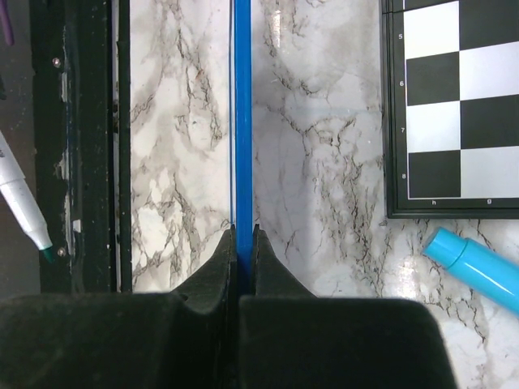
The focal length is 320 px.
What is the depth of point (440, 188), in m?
0.24
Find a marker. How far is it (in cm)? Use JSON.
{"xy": [15, 190], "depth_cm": 12.2}
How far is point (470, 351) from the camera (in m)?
0.26
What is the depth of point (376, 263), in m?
0.28
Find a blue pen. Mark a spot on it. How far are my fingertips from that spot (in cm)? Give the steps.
Where the fingertips would meet: at (248, 238), depth: about 14.9 cm
Blue pen: at (489, 273), depth: about 22.2 cm
Ahead = object depth - fingertip depth = 22.2 - 14.9 = 7.3 cm
Right of the fingertips: about 16.6 cm
Down from the fingertips: about 3.5 cm
Total distance = sqrt(ahead^2 + right^2 + down^2) = sqrt(7.3^2 + 16.6^2 + 3.5^2) = 18.5 cm
